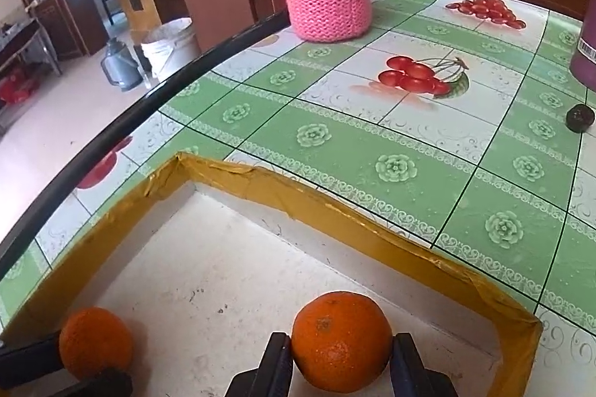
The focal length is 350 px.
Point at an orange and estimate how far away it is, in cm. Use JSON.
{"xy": [341, 333], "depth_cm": 10.6}
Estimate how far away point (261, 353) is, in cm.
14.0
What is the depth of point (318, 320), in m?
0.111
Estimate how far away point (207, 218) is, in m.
0.178
